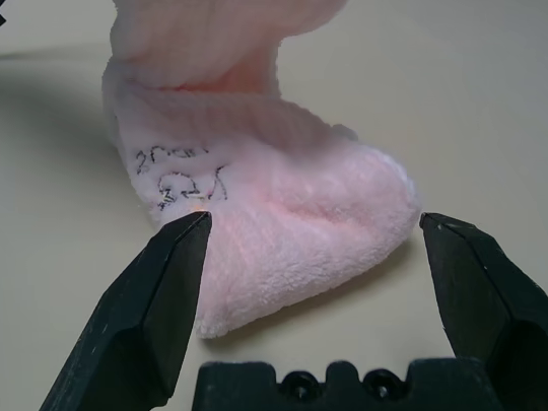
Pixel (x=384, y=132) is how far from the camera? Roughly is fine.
304 millimeters
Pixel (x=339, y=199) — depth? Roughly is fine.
199 millimeters
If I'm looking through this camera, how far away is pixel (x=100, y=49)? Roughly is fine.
321 millimeters
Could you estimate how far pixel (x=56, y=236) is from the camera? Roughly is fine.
184 millimeters
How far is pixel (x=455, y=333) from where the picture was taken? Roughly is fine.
98 millimeters
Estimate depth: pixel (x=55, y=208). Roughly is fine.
196 millimeters
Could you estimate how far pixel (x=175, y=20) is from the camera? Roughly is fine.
178 millimeters
